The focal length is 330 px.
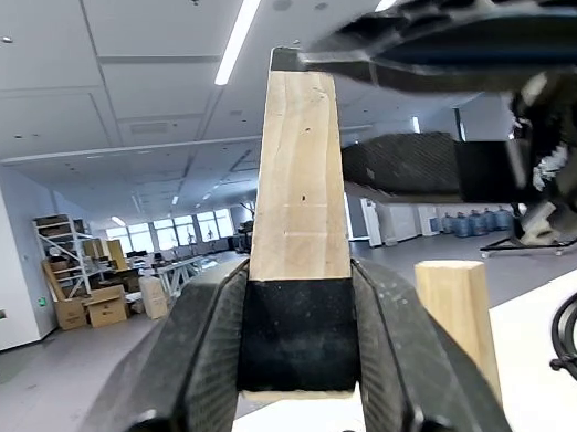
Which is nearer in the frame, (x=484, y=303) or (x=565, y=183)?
(x=565, y=183)

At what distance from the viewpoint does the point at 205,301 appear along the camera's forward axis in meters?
0.070

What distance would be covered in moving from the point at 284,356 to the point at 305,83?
3.75 inches

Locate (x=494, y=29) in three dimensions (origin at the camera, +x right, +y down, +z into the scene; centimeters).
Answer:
(5.2, -4.6, 8.6)

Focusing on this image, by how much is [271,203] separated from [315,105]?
0.135ft

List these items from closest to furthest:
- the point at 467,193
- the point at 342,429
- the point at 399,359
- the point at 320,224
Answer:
1. the point at 399,359
2. the point at 320,224
3. the point at 467,193
4. the point at 342,429

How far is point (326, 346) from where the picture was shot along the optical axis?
0.251 ft

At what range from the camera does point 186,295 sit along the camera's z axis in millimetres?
74

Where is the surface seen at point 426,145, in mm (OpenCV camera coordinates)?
(58, -30, 142)

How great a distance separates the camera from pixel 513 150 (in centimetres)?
13.2

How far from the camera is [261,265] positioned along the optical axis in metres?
0.093

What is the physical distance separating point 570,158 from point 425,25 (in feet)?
0.198

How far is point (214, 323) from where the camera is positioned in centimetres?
6.6

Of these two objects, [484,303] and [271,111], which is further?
[484,303]

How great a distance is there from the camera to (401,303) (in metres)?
0.066

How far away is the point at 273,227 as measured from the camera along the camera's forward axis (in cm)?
9.8

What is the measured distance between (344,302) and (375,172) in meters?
0.073
